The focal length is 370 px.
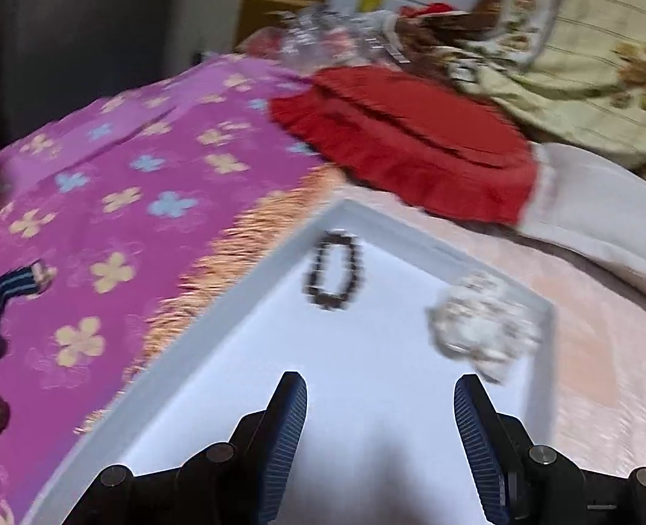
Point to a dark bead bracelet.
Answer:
(335, 278)

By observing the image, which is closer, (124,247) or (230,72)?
(124,247)

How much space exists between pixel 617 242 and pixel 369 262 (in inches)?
12.35

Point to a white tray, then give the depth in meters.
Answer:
(238, 335), 0.230 meters

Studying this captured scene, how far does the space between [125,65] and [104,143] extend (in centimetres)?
98.6

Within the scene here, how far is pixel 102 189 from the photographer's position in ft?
1.07

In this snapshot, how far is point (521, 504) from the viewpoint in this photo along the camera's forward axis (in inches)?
2.13

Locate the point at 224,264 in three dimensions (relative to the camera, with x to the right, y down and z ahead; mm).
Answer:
(-76, 1, 282)

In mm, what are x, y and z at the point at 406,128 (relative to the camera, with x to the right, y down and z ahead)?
(88, -149, 386)

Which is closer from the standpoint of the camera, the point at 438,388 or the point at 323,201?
the point at 438,388

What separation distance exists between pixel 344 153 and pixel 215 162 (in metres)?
0.14

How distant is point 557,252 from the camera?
393mm

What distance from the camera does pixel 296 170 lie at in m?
0.41

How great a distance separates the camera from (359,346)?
0.785 feet

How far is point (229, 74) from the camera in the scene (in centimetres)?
56.0

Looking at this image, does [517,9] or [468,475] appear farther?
[517,9]

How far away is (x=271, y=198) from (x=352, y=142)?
12.2 cm

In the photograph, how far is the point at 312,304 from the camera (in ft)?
0.85

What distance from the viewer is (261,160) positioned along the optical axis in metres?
0.41
